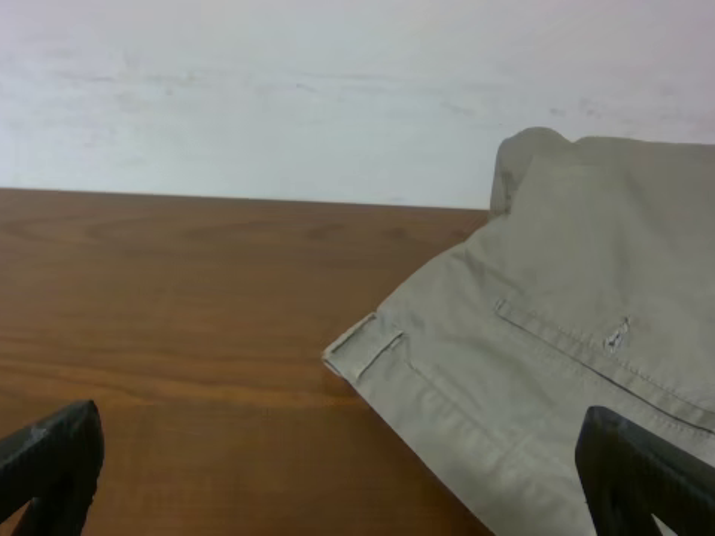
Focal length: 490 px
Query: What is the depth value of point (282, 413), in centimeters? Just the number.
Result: 31.9
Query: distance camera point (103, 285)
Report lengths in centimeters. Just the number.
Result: 42.9
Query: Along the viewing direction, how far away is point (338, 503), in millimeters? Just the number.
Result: 267
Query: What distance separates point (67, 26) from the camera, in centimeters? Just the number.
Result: 51.0
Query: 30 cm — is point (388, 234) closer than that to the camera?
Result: no
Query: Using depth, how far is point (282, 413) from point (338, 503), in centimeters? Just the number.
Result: 7.4
